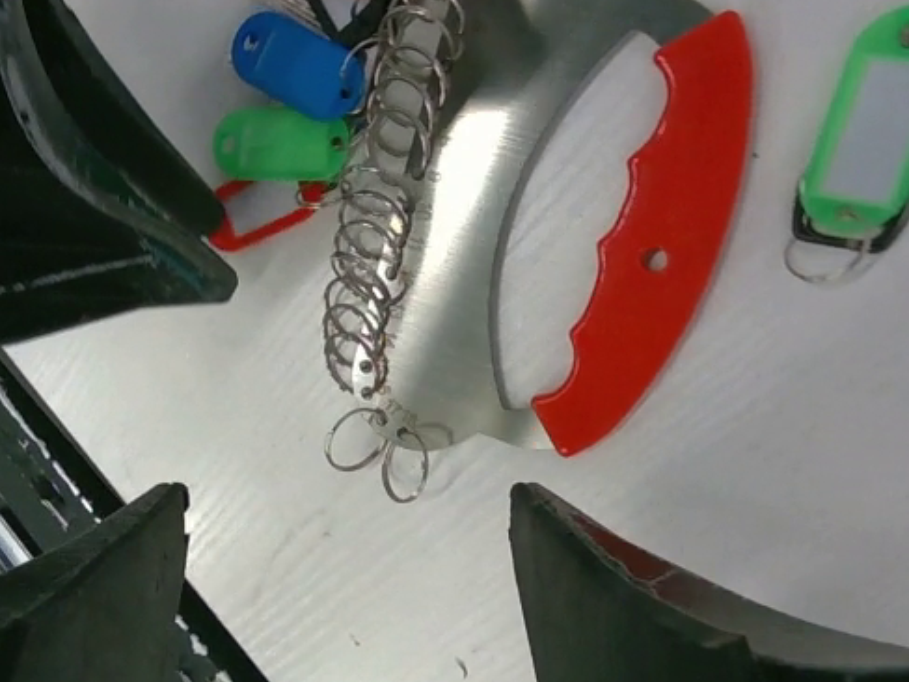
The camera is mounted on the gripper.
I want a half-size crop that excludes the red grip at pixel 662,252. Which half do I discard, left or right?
right
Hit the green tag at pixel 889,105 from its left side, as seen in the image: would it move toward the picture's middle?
no
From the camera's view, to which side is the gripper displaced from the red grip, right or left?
left
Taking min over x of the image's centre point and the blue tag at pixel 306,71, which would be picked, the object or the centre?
the object
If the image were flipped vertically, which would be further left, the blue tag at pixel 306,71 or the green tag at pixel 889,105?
the blue tag
